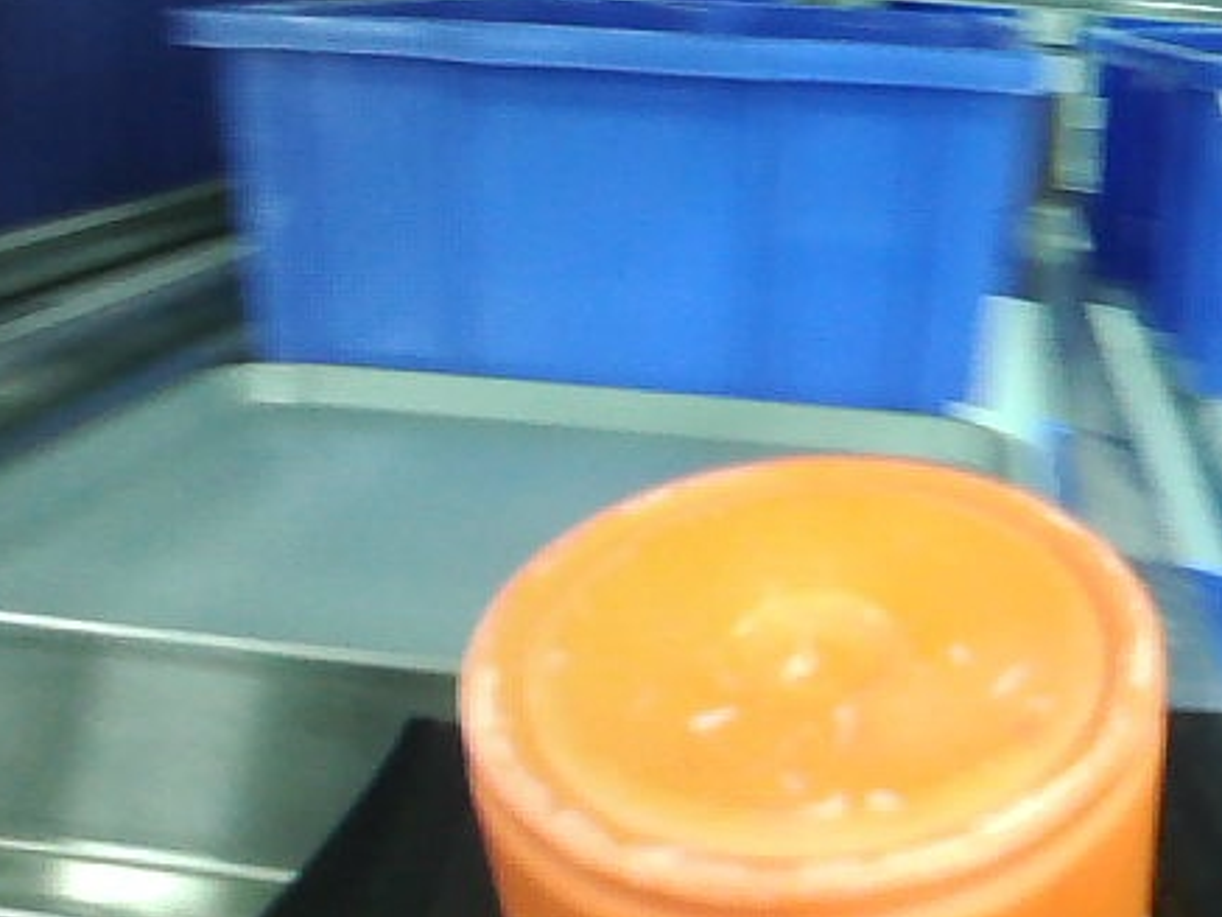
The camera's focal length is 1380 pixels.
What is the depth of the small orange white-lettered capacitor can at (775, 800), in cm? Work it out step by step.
True size ≈ 4.2 cm
Opposite edges: (476, 800), (1156, 800)
Size in pixels = 1156 − 476 = 680 px
Depth = focal length × true size / size in pixels = 1380 × 4.2 / 680 = 8.5 cm
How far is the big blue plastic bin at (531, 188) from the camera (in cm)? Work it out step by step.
True size ≈ 32.4 cm
Opposite edges: (239, 172), (1018, 217)
Size in pixels = √((1018 − 239)² + (217 − 172)²) = 780 px
Depth = focal length × true size / size in pixels = 1380 × 32.4 / 780 = 57.3 cm
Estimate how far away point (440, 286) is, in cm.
58.5
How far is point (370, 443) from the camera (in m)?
0.56
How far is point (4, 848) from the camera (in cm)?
37.9
